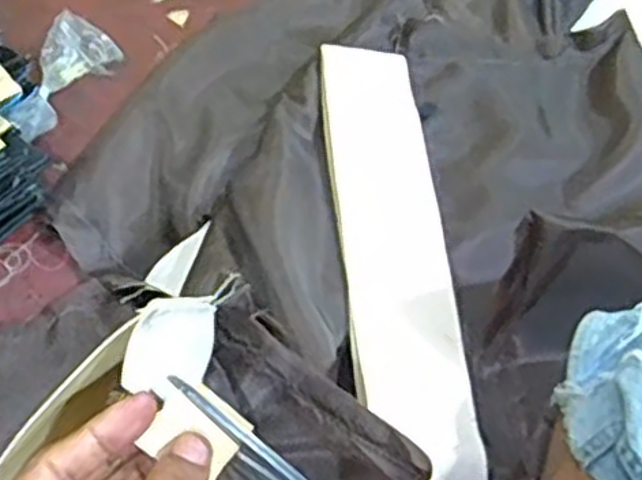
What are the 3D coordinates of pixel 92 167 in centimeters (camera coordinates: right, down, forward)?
(-20.2, -6.4, 75.5)

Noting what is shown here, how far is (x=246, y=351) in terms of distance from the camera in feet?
1.662

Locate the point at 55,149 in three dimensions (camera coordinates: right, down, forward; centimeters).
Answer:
(-24.9, -8.5, 79.8)

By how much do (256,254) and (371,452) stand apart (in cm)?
18.1

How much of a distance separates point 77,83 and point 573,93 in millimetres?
467

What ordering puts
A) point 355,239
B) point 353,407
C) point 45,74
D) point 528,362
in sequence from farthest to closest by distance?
point 45,74, point 355,239, point 528,362, point 353,407

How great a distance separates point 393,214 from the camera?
0.666m

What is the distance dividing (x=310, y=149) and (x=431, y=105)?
0.113 m

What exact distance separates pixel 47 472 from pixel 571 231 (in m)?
0.376

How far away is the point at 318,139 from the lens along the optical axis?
0.728 meters

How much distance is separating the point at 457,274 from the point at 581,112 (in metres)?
0.220

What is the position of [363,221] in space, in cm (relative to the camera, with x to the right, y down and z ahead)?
(3.3, -1.4, 66.1)

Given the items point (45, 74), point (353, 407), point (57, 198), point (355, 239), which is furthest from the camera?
point (45, 74)

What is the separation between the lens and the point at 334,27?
880 millimetres

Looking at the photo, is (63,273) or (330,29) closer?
(63,273)

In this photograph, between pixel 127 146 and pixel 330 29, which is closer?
pixel 127 146

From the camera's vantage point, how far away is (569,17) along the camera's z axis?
2.943ft

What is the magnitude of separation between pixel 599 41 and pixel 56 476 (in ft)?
2.206

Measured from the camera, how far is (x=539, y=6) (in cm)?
89.6

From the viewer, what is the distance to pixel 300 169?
2.260 ft

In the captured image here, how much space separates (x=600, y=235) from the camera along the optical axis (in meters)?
0.563

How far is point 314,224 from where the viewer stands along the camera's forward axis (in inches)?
25.77

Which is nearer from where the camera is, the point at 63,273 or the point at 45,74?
the point at 63,273
